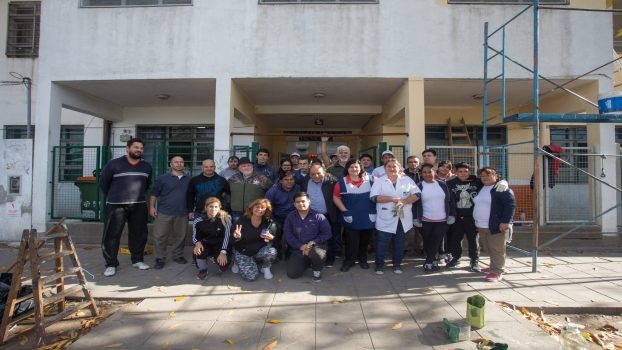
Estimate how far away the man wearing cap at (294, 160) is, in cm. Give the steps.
Endpoints: (295, 152), (293, 170)
Real size ≈ 30.8 cm
Size in the image = √((295 - 293)² + (170 - 152)²) = 18 px
Focal length ≈ 370 px
Distance = focal length · real size / size in the image = 370 · 30.8 / 18 = 633.1 cm
